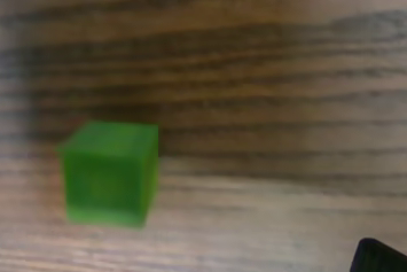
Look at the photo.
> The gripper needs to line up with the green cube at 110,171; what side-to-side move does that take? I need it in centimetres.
The arm's lateral step to align the jaws with the green cube at 110,171 is 1.8 cm to the left.
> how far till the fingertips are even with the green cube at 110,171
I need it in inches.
The remaining forward travel before the fingers are even with the green cube at 110,171 is 0.8 in.
